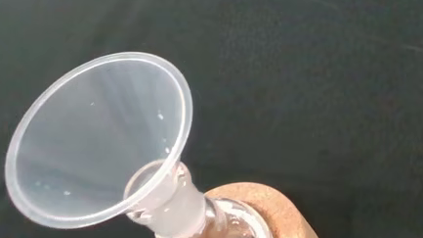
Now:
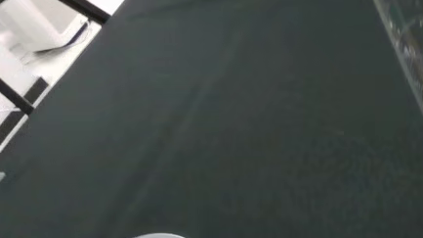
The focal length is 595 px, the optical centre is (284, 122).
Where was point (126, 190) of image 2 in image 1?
[87, 49]
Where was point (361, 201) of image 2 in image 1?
[330, 64]
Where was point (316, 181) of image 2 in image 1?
[285, 45]
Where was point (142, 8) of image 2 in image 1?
out of view
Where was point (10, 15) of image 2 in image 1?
out of view
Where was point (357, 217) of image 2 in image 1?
[325, 79]
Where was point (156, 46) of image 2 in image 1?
out of view
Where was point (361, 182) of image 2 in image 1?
[332, 46]
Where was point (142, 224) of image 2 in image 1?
hidden
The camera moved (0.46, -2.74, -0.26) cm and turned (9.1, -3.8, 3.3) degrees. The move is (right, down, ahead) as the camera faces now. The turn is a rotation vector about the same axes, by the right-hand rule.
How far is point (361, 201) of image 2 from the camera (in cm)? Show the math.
Same point in image 1: (330, 64)
Lens distortion: small
Corrected for the turn = (330, 64) rotated by (-9.1, 3.8, -3.3) degrees = (369, 155)
Disparity in y = 155 - 201 = -46 px
Pixels from centre = 155 - 122 = 33 px
Depth = (focal length * move down - pixels from centre * move ahead) / disparity = (595 * (-2.74) - 33 * (-0.26)) / (-46) = (-1630.3 - (-8.58)) / (-46) = -1621.72 / (-46) = 35.3 cm
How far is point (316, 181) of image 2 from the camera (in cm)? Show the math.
Same point in image 1: (285, 45)
Lens distortion: small
Corrected for the turn = (285, 45) rotated by (-9.1, 3.8, -3.3) degrees = (323, 139)
Disparity in y = 139 - 181 = -42 px
Pixels from centre = 139 - 122 = 17 px
Depth = (focal length * move down - pixels from centre * move ahead) / disparity = (595 * (-2.74) - 17 * (-0.26)) / (-42) = (-1630.3 - (-4.42)) / (-42) = -1625.88 / (-42) = 38.7 cm
